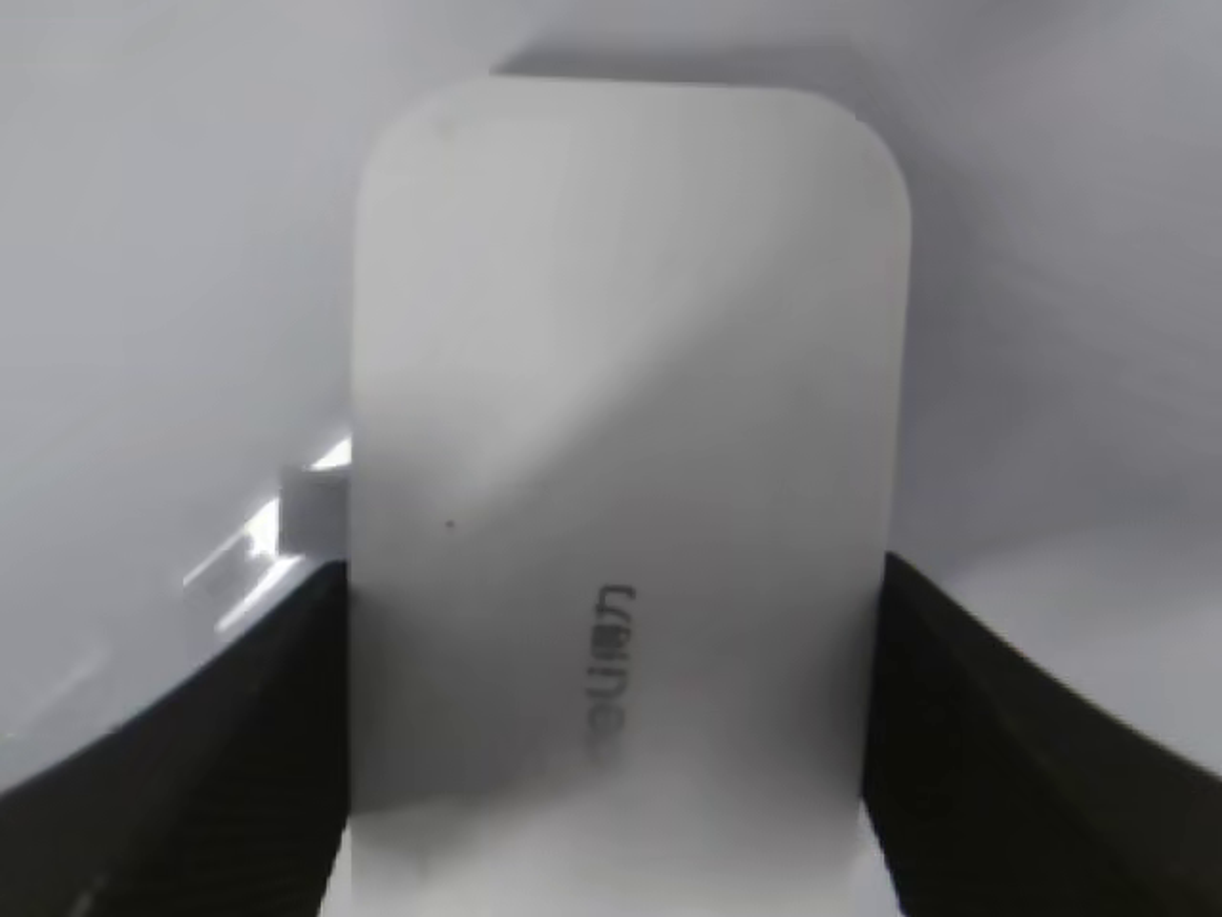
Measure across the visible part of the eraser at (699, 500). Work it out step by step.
Real size ≈ 6.0 cm
Edge pixels: (351, 495), (887, 504)
Size in the image = √((887 - 351)² + (504 - 495)²) = 536 px
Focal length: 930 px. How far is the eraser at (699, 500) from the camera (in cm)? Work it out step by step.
Distance = focal length · real size / size in the image = 930 · 6.0 / 536 = 10.4 cm
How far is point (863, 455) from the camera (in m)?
0.104
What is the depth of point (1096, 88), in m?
0.142
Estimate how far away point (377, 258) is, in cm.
10.2
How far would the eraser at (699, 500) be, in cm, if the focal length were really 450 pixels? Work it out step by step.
Distance = focal length · real size / size in the image = 450 · 6.0 / 536 = 5.0 cm
